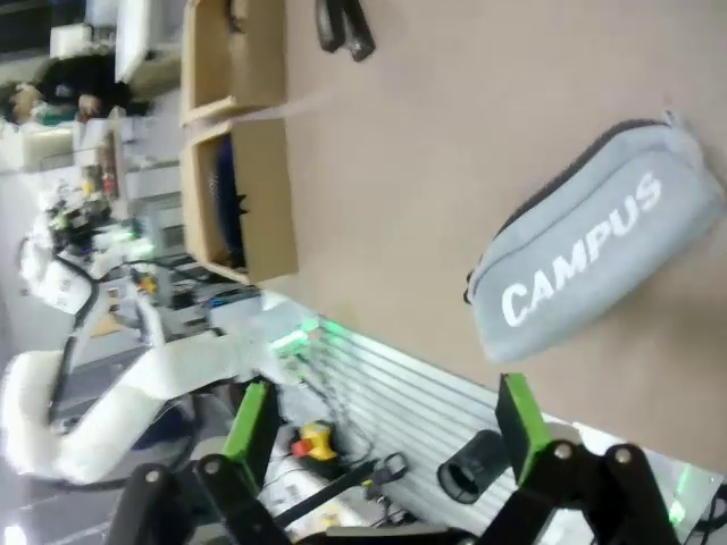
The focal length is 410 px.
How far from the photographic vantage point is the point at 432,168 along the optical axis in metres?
0.40

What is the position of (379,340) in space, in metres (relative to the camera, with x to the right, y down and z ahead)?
(0.020, 0.077, 0.523)

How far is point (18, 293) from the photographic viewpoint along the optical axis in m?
4.28

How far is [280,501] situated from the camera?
1.06 meters

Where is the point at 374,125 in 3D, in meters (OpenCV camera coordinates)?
(0.012, -0.176, 0.442)

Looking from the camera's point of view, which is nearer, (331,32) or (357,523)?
(331,32)

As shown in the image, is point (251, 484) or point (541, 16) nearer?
point (251, 484)

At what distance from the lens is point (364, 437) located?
2.823ft

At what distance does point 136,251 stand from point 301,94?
1.97 m

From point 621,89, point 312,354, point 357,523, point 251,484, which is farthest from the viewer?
point 312,354

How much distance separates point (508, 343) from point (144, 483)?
9.74 inches

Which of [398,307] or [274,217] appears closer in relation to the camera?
[398,307]

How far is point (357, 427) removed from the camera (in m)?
0.87

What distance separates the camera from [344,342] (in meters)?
0.83

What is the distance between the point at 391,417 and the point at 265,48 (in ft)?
2.25

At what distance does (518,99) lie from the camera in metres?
0.31

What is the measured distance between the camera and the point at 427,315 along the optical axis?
1.480ft

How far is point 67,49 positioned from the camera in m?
3.35

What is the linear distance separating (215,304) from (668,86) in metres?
2.51

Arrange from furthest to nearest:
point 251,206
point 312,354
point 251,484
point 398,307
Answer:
point 312,354
point 251,206
point 398,307
point 251,484

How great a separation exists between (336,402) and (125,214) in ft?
5.97

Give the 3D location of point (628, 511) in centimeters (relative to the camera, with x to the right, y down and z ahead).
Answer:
(6.6, 5.7, 7.5)

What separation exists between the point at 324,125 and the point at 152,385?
1.926 feet
